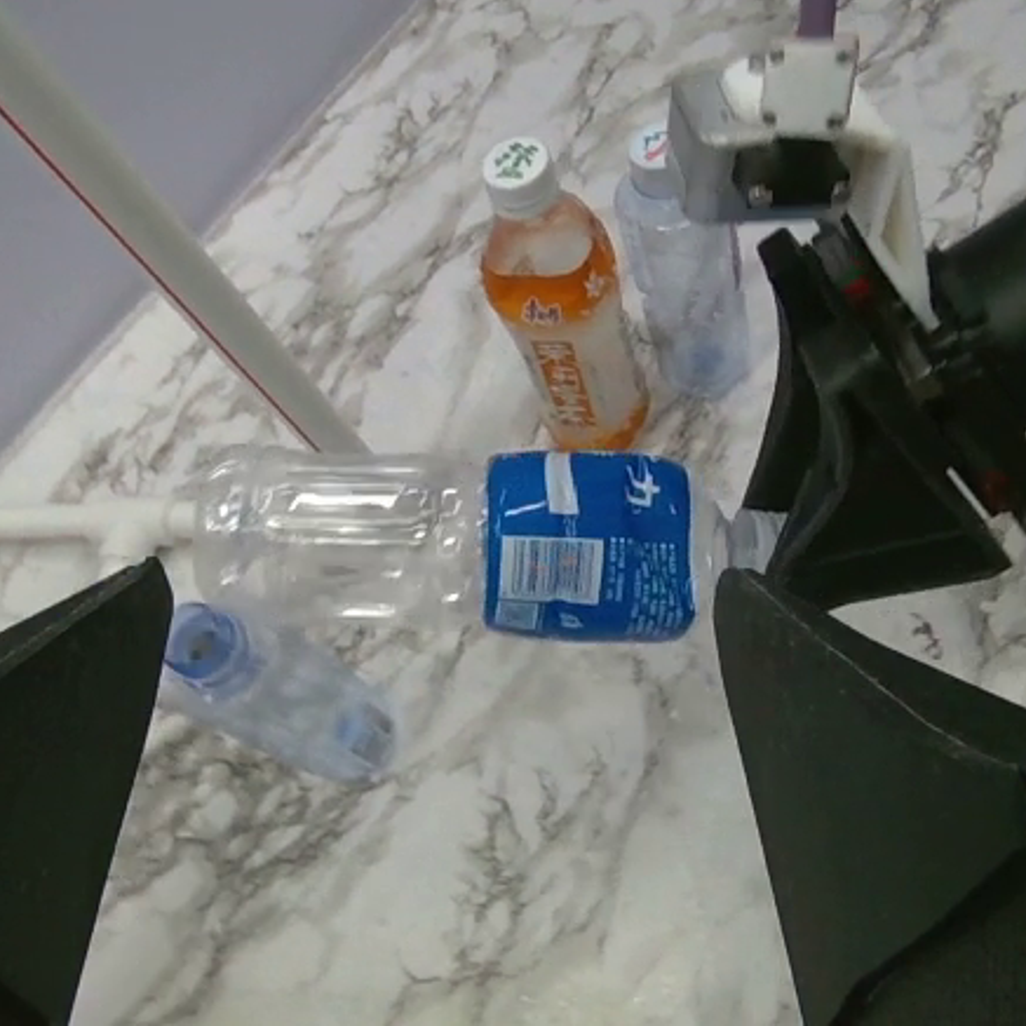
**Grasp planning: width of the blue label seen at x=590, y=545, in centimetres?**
6.7 centimetres

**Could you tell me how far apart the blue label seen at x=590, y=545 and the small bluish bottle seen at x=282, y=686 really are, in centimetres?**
17.6 centimetres

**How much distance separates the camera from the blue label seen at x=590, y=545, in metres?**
0.300 metres

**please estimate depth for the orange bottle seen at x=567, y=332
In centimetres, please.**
43.9 centimetres

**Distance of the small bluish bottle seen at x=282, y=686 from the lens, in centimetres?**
40.5 centimetres

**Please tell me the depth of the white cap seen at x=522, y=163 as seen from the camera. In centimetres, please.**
38.2 centimetres

